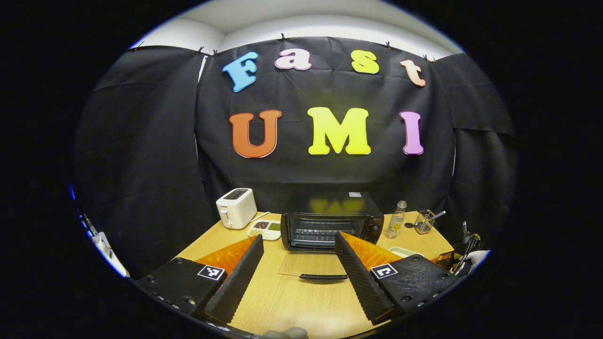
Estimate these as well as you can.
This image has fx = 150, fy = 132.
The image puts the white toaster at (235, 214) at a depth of 0.591 m.
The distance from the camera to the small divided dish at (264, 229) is 0.610 m.
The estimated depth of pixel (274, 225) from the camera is 0.645 m.
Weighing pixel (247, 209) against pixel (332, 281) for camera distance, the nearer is pixel (332, 281).
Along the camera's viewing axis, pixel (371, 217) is 0.398 m out.
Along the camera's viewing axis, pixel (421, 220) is 0.470 m out.
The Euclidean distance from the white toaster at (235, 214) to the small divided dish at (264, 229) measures 0.148 m.
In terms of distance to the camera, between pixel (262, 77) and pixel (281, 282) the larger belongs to pixel (262, 77).
